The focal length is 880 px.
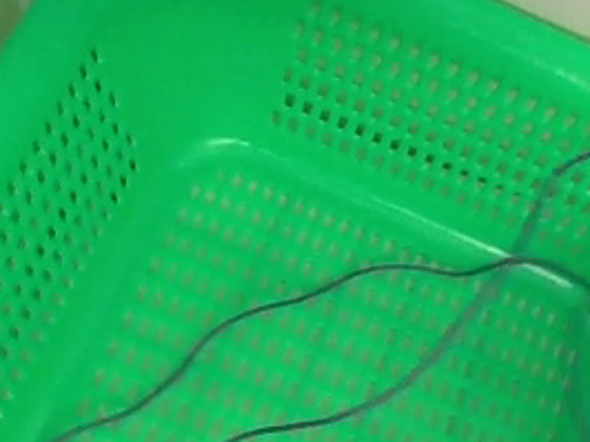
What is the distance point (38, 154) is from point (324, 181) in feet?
0.407

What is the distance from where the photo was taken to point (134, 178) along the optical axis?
33.1cm

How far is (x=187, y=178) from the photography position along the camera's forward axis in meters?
0.346

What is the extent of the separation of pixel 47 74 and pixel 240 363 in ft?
0.410

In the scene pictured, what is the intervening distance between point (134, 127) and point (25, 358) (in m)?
0.087

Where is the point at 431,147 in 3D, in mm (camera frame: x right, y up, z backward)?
(51, 27, -326)

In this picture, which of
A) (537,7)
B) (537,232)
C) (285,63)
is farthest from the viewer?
(537,232)

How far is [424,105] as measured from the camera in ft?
1.019

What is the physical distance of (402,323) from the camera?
1.098 feet

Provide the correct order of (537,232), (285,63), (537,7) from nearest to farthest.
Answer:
(537,7), (285,63), (537,232)

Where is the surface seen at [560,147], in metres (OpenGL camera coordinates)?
(0.093, 0.026, -0.302)

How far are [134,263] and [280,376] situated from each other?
6.9 centimetres

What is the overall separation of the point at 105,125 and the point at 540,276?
0.178 metres

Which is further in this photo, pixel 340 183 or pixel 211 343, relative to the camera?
pixel 340 183

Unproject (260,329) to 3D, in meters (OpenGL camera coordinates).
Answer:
(-0.012, -0.041, -0.328)

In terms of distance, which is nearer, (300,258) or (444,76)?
(444,76)

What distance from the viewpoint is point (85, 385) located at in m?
0.312

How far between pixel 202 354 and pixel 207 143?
84 millimetres

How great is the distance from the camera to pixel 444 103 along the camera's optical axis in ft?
1.004

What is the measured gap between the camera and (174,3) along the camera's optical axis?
0.284 meters

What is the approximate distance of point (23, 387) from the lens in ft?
0.982

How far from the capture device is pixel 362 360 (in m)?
0.328

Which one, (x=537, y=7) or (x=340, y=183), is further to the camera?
(x=340, y=183)
